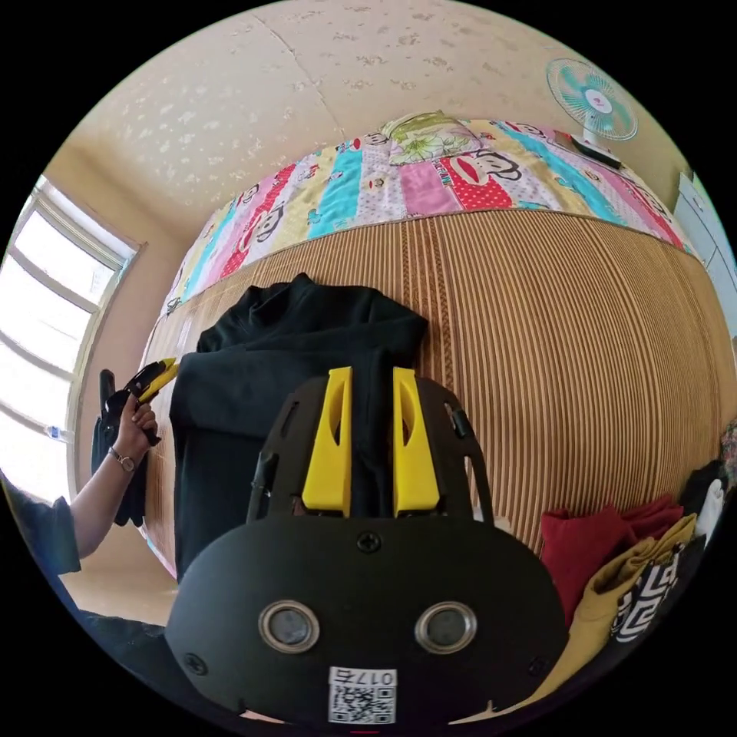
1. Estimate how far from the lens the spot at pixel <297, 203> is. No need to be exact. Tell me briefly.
Maybe 58cm.
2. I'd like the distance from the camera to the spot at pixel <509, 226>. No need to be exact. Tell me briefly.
Depth: 31cm.
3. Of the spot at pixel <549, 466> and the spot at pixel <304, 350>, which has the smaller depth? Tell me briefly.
The spot at pixel <549, 466>, by the look of it.
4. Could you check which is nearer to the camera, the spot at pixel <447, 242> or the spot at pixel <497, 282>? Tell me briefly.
Closer: the spot at pixel <497, 282>
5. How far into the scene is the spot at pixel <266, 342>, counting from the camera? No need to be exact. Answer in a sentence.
The depth is 36cm.
